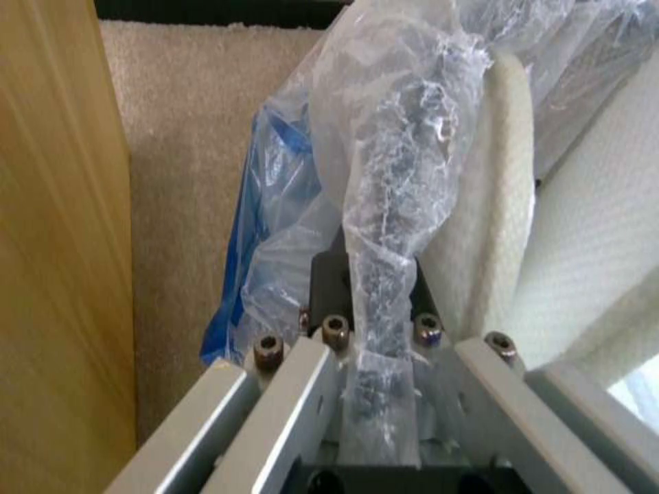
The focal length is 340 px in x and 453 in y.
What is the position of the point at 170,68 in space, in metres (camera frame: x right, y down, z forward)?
(-0.256, -0.219, 0.535)

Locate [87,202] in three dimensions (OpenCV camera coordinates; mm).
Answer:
(-173, -25, 236)

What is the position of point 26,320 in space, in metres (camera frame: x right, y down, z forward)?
(-0.123, 0.022, 0.134)

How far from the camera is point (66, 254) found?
0.185m

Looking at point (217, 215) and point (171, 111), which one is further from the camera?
point (171, 111)

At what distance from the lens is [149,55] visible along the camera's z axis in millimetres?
539

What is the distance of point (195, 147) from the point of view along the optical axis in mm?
472

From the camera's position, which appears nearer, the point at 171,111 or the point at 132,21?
the point at 171,111

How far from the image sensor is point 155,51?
547 mm

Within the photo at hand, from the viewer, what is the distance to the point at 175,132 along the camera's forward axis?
1.567ft

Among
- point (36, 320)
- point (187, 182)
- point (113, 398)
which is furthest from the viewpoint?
point (187, 182)

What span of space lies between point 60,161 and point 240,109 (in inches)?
14.23

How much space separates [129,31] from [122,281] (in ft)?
1.319

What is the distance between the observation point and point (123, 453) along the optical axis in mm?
255

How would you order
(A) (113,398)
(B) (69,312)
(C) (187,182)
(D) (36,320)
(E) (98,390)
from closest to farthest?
(D) (36,320)
(B) (69,312)
(E) (98,390)
(A) (113,398)
(C) (187,182)

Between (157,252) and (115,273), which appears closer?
(115,273)

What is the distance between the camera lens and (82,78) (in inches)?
10.25

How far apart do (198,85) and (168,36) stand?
11.2cm

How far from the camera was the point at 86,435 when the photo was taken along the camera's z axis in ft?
0.607

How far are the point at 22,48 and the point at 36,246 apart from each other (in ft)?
0.243

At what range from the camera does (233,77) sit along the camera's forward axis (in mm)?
560

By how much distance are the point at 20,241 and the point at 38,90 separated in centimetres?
7.4

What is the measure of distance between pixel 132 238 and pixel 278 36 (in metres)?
0.416
